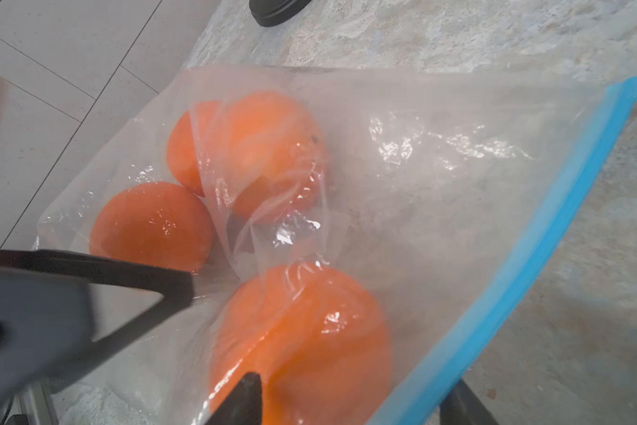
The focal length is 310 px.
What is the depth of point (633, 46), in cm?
16.5
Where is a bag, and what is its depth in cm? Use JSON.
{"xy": [392, 193], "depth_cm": 20.2}
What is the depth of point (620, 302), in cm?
13.0
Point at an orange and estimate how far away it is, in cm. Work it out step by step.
Position in the image: (152, 226)
Edges: (99, 214), (213, 233)
Size in the image = sqrt((213 - 99)**2 + (233 - 214)**2) = 116 px
Physical size ~ 7.0 cm
Depth = focal length * physical size / size in the image = 310 * 7.0 / 116 = 18.7 cm
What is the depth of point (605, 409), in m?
0.120
